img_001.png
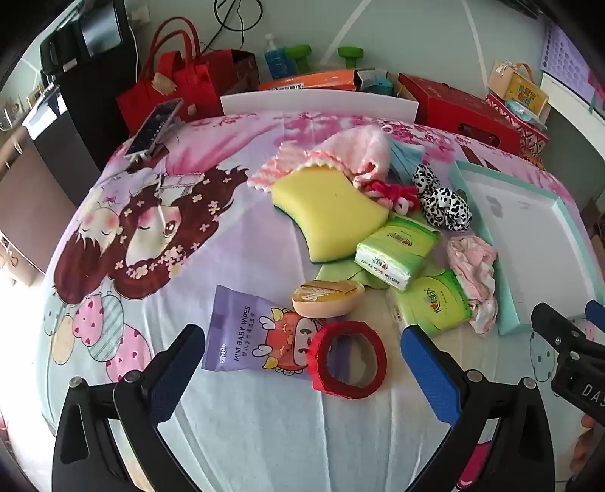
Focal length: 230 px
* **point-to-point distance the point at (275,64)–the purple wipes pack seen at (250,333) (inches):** 27.3
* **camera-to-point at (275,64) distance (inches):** 19.1
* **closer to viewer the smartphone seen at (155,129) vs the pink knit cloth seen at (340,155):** pink knit cloth
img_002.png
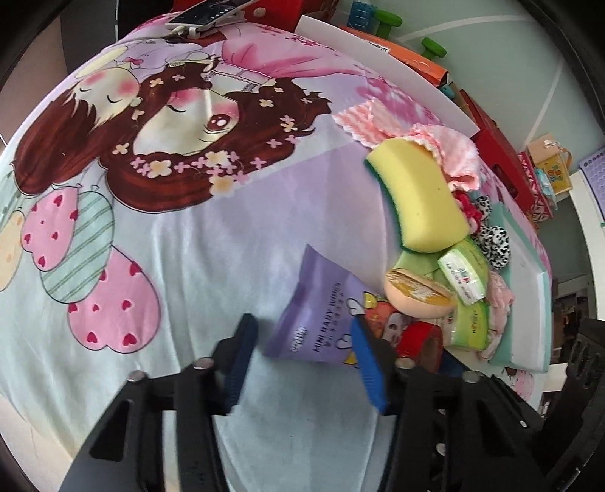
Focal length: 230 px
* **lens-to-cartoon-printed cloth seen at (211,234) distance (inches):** 4.9
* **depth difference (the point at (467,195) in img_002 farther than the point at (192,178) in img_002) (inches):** 1.8
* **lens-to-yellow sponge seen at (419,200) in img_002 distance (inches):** 5.8
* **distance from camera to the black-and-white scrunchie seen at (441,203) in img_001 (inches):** 7.5
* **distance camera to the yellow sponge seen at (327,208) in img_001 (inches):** 7.4
